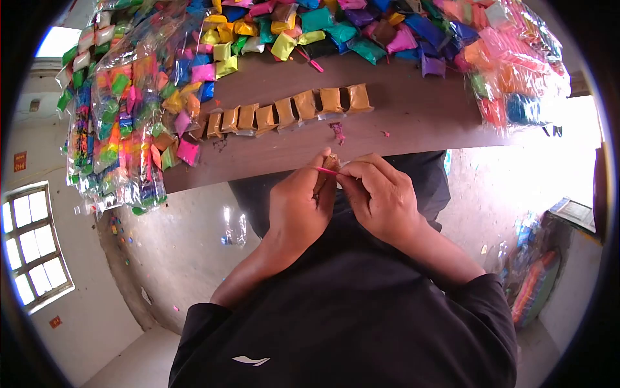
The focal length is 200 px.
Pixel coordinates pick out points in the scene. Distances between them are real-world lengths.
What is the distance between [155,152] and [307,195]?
45.6 cm

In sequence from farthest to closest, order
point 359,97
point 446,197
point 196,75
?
point 446,197 > point 196,75 > point 359,97

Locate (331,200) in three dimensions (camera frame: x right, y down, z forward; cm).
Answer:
(3.4, 1.0, 26.2)

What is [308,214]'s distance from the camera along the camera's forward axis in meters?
0.24

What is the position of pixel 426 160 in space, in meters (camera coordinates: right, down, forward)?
(0.285, -0.077, 0.403)

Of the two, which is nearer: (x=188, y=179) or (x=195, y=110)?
(x=195, y=110)

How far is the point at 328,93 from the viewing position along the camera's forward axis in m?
0.33

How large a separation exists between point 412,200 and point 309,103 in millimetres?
250

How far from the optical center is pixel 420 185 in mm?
390

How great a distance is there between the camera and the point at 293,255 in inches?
10.65

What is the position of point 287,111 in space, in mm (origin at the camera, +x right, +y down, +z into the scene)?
(-35, -156, 357)

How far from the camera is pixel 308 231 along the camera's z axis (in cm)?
24.8

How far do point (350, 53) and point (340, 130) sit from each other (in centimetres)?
17.1

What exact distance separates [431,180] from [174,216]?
1641mm

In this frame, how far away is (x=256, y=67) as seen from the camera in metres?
0.37

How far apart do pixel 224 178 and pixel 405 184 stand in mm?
380

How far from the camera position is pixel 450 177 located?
0.91 meters

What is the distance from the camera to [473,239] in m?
0.95

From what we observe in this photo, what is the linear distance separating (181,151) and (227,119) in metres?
0.17

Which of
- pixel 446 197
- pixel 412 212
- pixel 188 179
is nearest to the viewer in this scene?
pixel 412 212

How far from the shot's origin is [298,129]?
381 millimetres

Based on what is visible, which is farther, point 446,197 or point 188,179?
point 188,179

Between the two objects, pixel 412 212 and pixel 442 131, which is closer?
pixel 412 212
